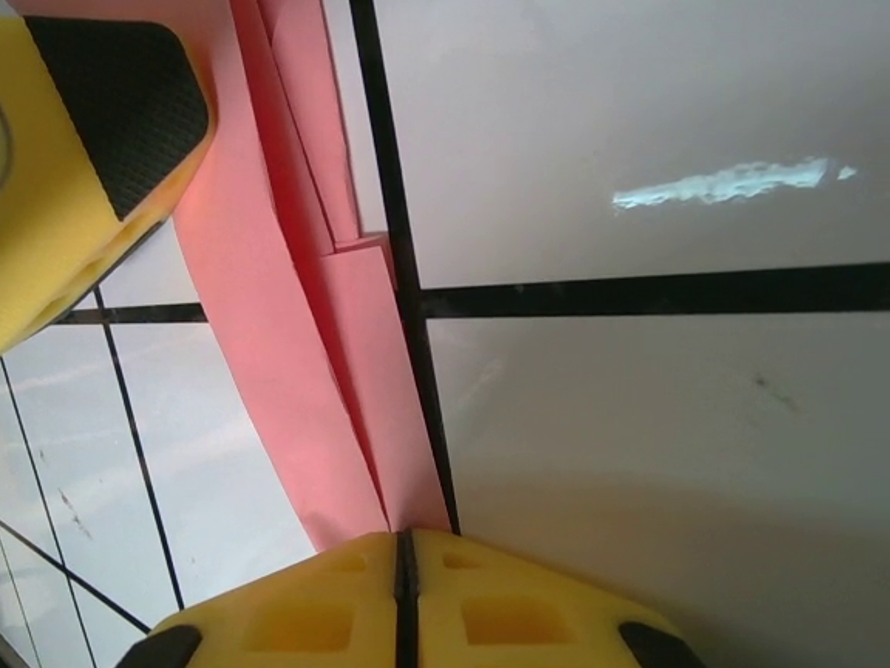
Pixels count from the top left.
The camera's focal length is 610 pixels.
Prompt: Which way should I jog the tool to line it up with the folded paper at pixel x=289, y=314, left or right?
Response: Left

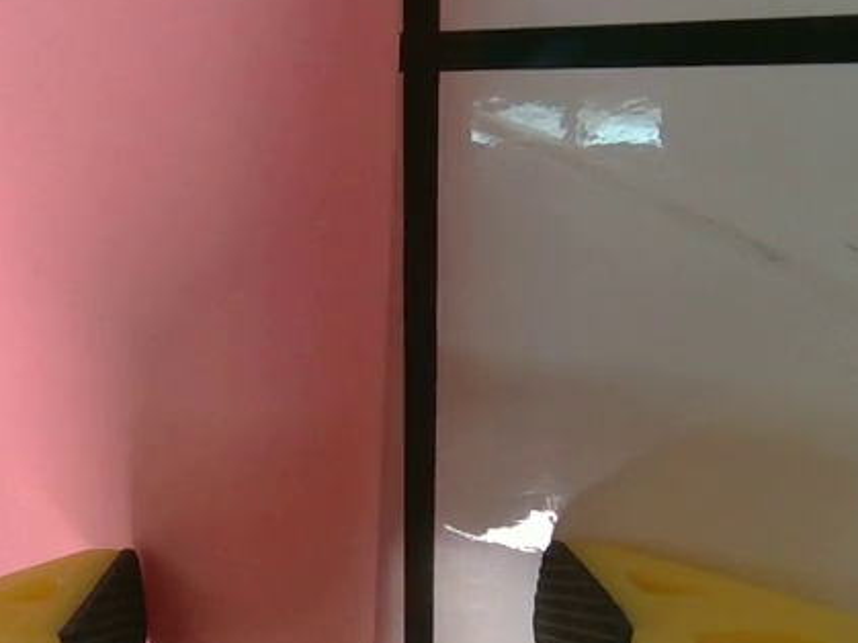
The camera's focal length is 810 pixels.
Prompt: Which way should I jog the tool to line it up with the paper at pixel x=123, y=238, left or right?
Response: Left

